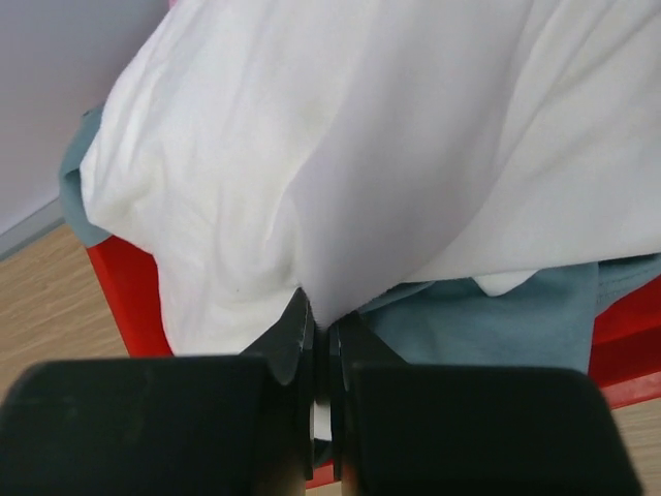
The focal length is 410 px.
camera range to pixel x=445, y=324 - 18 centimetres
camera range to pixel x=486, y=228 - 14 centimetres
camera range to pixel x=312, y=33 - 13 centimetres
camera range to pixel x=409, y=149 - 13 centimetres
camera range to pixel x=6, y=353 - 51 centimetres
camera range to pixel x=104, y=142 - 18 centimetres
